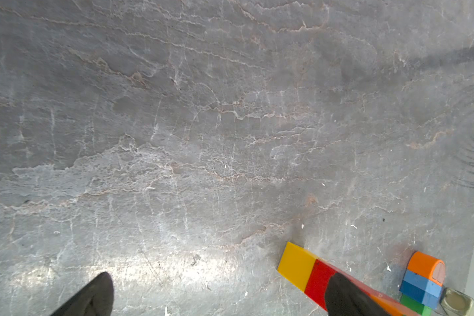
Input: Given the gripper's current pointing direction, how far ahead of the fingertips is the yellow brick at <297, 260> in inches? Leave out the unit.
Output: 3.7
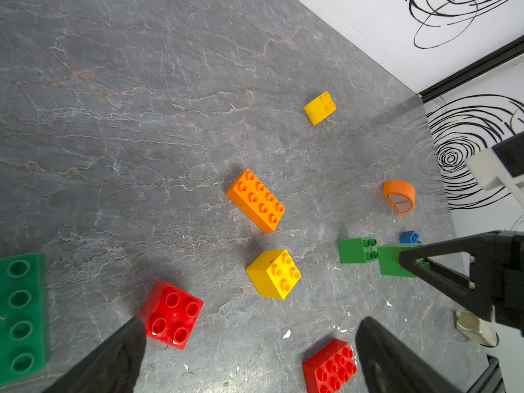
Input: Given the gripper's current pointing direction, how far ahead of the fingertips is the orange block at <247, 192> in inches? Leave out the unit.
Output: 5.8
